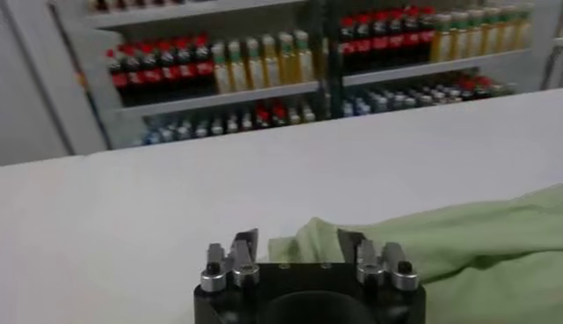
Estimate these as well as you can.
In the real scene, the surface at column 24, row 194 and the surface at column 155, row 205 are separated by 27 cm, point to point.
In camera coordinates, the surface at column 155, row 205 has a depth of 43 cm.
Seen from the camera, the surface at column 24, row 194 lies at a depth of 50 cm.
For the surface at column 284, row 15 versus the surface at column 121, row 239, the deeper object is the surface at column 284, row 15.
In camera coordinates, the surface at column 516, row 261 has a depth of 27 cm.
